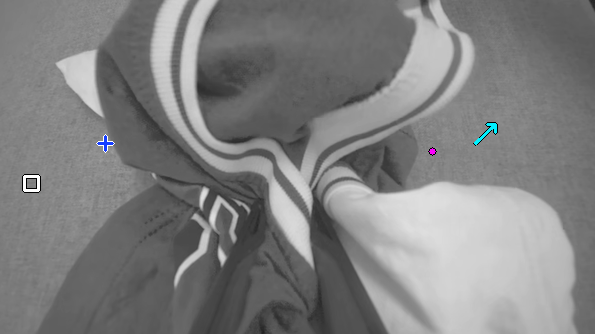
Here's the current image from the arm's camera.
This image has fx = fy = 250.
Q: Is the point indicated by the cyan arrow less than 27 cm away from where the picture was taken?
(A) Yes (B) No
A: (A) Yes
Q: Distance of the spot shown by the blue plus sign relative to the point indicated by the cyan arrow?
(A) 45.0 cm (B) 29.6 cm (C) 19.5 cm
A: (C) 19.5 cm
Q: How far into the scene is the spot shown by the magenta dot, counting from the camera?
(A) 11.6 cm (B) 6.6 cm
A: (A) 11.6 cm
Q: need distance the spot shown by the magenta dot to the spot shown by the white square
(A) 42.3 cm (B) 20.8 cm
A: (B) 20.8 cm
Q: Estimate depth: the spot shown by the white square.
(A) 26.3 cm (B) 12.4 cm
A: (B) 12.4 cm
